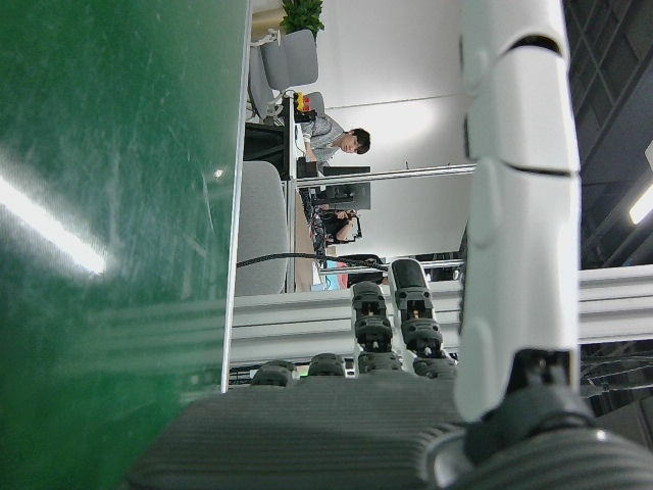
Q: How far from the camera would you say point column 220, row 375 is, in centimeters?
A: 29 centimeters
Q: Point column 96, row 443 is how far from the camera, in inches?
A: 6 inches
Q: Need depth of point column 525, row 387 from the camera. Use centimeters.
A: 6 centimeters
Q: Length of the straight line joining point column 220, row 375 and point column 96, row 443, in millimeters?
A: 147 millimeters
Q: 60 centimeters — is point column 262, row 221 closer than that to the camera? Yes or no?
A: No
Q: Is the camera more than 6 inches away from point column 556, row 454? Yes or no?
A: No
